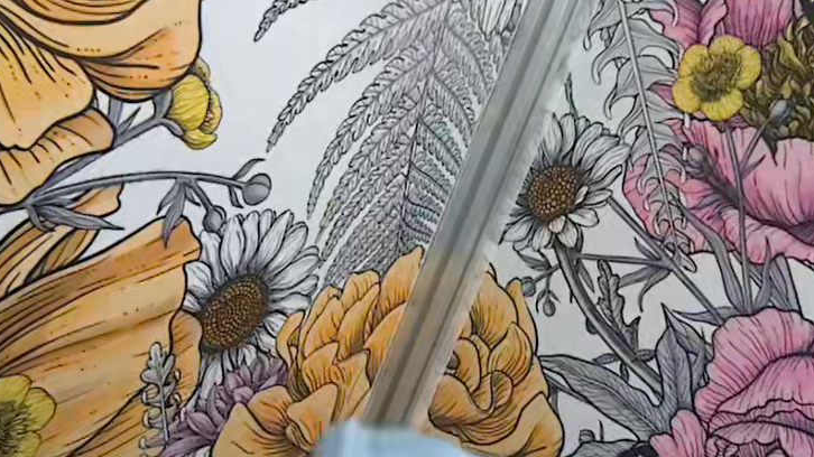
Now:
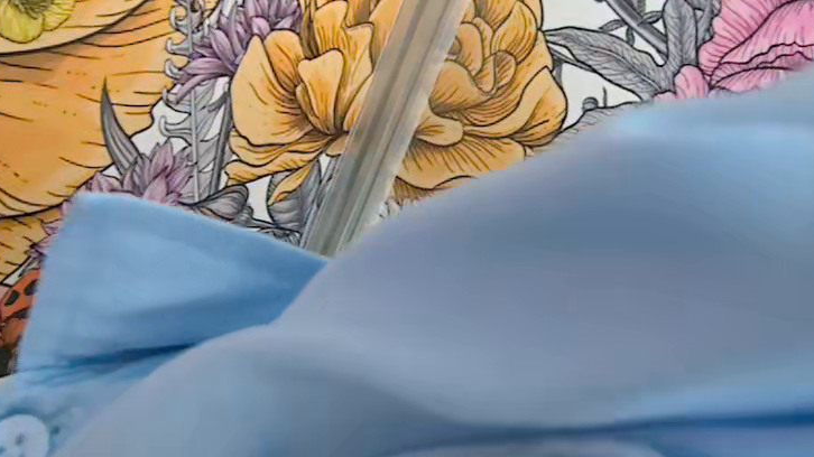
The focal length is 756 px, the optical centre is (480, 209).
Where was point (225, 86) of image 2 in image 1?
[206, 454]
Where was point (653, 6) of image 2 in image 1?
[645, 344]
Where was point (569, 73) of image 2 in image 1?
[564, 402]
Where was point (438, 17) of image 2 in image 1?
[436, 331]
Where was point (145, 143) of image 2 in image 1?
out of view
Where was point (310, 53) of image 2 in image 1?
[299, 396]
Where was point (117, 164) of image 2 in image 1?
out of view
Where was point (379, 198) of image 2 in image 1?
out of view
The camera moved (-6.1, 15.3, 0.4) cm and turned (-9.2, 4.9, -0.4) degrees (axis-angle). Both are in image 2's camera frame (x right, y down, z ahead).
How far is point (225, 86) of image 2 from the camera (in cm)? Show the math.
Same point in image 1: (206, 454)
Lens distortion: small, but non-square pixels can throw off triangulation
Depth ≈ 52.4 cm
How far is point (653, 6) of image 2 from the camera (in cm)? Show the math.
Same point in image 1: (645, 344)
Lens distortion: small, but non-square pixels can throw off triangulation
Depth ≈ 59.9 cm
